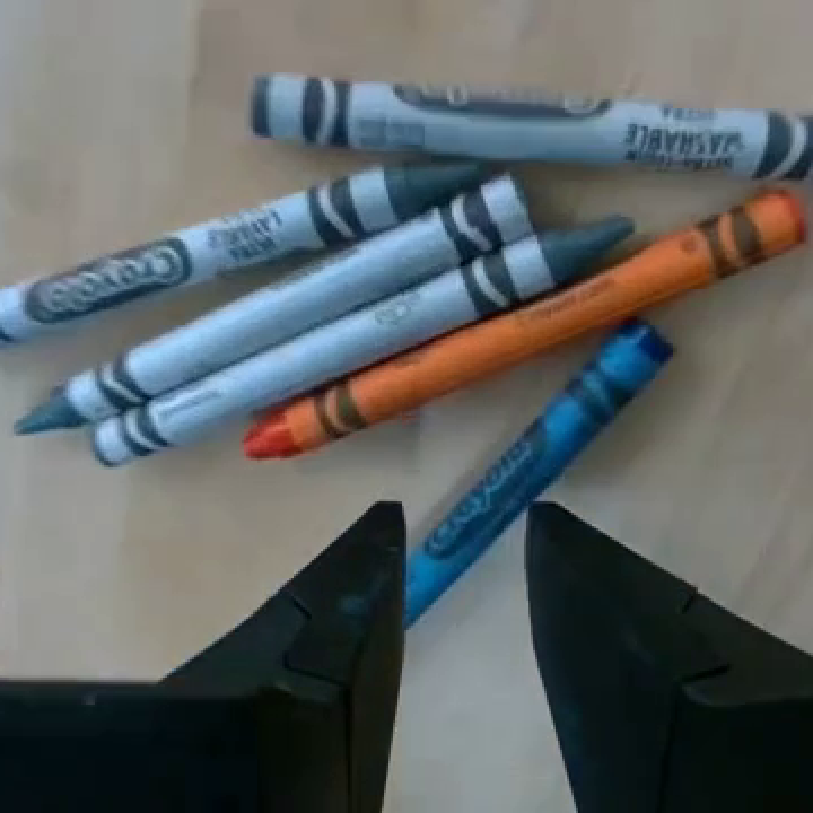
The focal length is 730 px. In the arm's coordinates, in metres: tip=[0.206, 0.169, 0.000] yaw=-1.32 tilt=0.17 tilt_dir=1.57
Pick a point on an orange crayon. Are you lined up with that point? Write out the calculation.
Orange crayon: at (746, 235)
Spot straight below the gripper: (479, 517)
Error right in the image ≈ 0.035 m
Error up in the image ≈ 0.045 m
Image right, in the arm's axes = (cos(yaw), sin(yaw)) = (cos(-1.32), sin(-1.32)) = (0.248, -0.969)
Image up, in the arm's axes = (-sin(yaw), cos(yaw)) = (0.969, 0.248)
Move = error right * image right + error up * image up = 0.035 * (0.248, -0.969) + 0.045 * (0.969, 0.248) = (0.052, -0.023) m
New position = tip + move = (0.206, 0.169) + (0.052, -0.023) = (0.258, 0.146) m
Distance to move = sqrt(0.052^2 + (-0.023)^2) = 0.057 m
Lined up (within 0.02 m)? 0.057 >= 0.02, so no
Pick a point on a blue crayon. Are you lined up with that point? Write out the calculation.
Blue crayon: at (635, 353)
Spot straight below the gripper: (479, 517)
Error right in the image ≈ 0.022 m
Error up in the image ≈ 0.028 m
Image right, in the arm's axes = (cos(yaw), sin(yaw)) = (cos(-1.32), sin(-1.32)) = (0.248, -0.969)
Image up, in the arm's axes = (-sin(yaw), cos(yaw)) = (0.969, 0.248)
Move = error right * image right + error up * image up = 0.022 * (0.248, -0.969) + 0.028 * (0.969, 0.248) = (0.033, -0.014) m
New position = tip + move = (0.206, 0.169) + (0.033, -0.014) = (0.239, 0.155) m
Distance to move = sqrt(0.033^2 + (-0.014)^2) = 0.036 m
Lined up (within 0.02 m)? 0.036 >= 0.02, so no
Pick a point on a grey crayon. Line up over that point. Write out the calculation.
Grey crayon: at (504, 125)
Spot straight below the gripper: (479, 517)
Error right in the image ≈ 0.003 m
Error up in the image ≈ 0.058 m
Image right, in the arm's axes = (cos(yaw), sin(yaw)) = (cos(-1.32), sin(-1.32)) = (0.248, -0.969)
Image up, in the arm's axes = (-sin(yaw), cos(yaw)) = (0.969, 0.248)
Move = error right * image right + error up * image up = 0.003 * (0.248, -0.969) + 0.058 * (0.969, 0.248) = (0.057, 0.011) m
New position = tip + move = (0.206, 0.169) + (0.057, 0.011) = (0.263, 0.180) m
Distance to move = sqrt(0.057^2 + 0.011^2) = 0.058 m
Lined up to begin with (within 0.02 m)? 0.058 >= 0.02, so no
